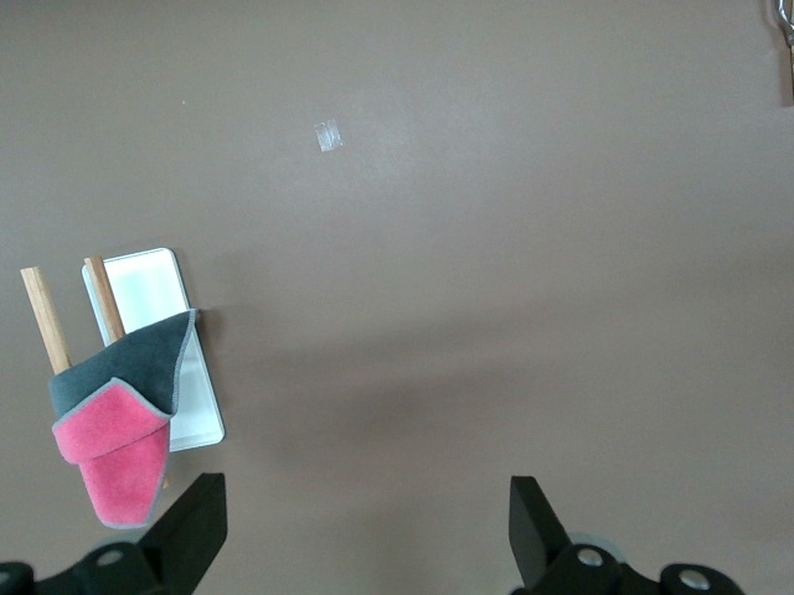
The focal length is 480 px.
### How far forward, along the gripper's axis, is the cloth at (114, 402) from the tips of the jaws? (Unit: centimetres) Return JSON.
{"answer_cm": 27.4}

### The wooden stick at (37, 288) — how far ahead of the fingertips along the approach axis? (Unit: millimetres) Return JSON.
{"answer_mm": 207}

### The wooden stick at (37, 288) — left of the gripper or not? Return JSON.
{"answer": true}

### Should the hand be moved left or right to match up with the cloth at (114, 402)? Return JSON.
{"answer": "left"}

